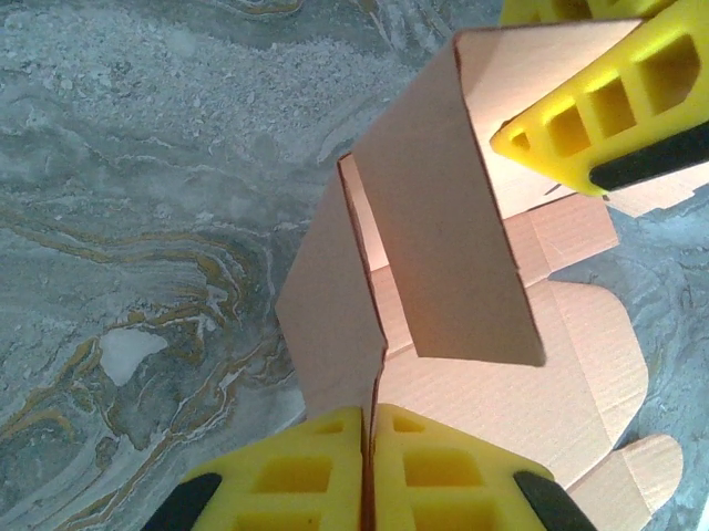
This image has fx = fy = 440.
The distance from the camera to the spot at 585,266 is 0.25m.
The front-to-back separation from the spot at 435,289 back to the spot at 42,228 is 0.07m.
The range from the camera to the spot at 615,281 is 0.26m.
